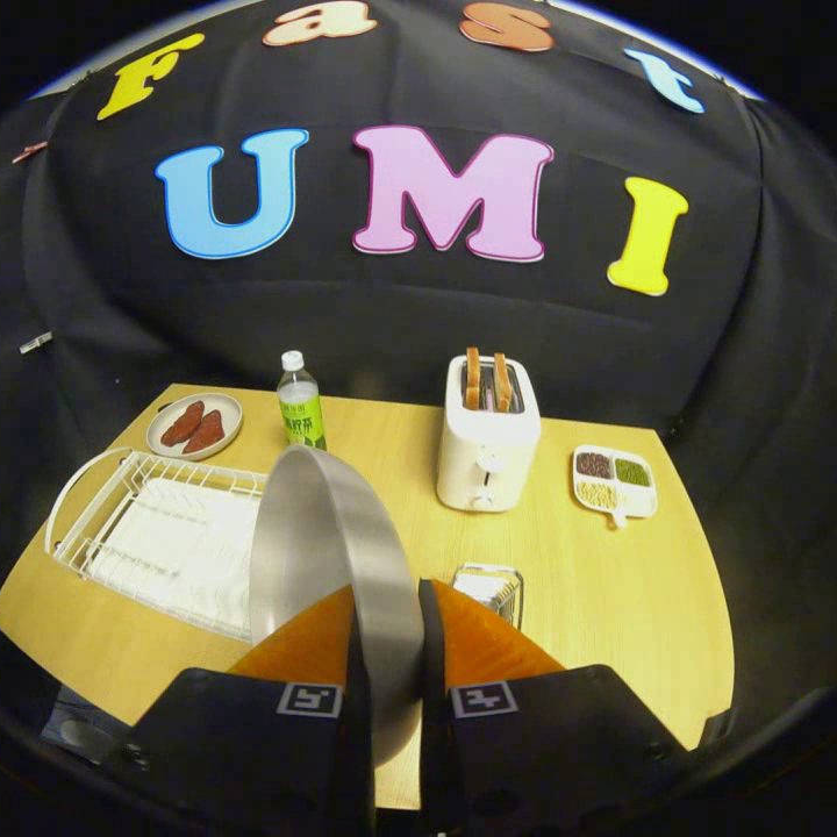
Q: In a horizontally flipped copy of this photo, which side of the white toaster seen at (x=487, y=436) would the green-labelled bottle seen at (x=300, y=402) be on: left or right?
A: right
Q: To help a person at the camera spot the green-labelled bottle seen at (x=300, y=402), should I tell them it's left or right of the white toaster seen at (x=487, y=436)?
A: left
